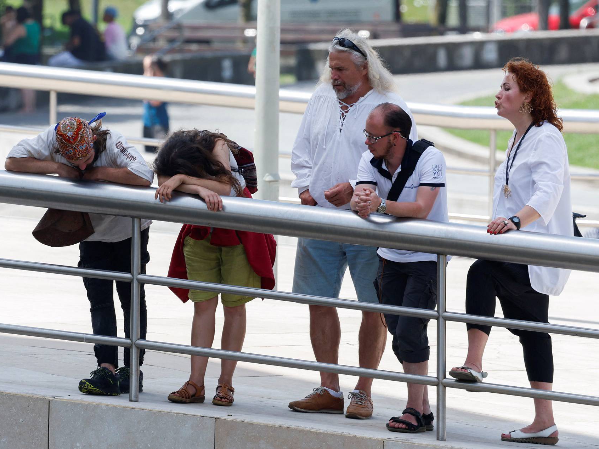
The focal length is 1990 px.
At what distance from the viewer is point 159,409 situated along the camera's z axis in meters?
8.23

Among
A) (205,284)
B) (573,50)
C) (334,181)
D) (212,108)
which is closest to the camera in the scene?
(205,284)

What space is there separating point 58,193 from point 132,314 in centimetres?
58

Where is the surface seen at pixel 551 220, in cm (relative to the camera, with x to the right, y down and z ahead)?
(105, -2, 829)

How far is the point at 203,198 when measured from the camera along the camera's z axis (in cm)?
794

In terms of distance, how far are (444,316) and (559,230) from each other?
973mm

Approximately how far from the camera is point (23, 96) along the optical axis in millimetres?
37874

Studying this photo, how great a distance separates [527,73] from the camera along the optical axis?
27.5ft

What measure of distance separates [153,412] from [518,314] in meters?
1.60

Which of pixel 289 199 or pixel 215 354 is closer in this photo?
pixel 215 354

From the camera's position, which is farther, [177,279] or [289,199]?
[289,199]

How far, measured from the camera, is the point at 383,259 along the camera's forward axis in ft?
28.2

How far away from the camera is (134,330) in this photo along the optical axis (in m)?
8.22

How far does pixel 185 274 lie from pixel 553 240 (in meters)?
2.38

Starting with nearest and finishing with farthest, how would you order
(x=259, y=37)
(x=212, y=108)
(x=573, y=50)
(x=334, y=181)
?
(x=334, y=181) → (x=259, y=37) → (x=212, y=108) → (x=573, y=50)

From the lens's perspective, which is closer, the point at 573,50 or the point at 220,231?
the point at 220,231

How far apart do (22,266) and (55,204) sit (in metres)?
0.32

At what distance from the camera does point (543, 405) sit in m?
8.21

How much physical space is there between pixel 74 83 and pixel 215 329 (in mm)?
5620

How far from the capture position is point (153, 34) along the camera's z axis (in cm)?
6212

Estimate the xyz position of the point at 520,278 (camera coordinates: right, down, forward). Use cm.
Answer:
(91, 22, 817)

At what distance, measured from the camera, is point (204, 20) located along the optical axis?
65.9m

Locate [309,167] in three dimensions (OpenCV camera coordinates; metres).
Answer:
(0.05, -0.28, 9.84)
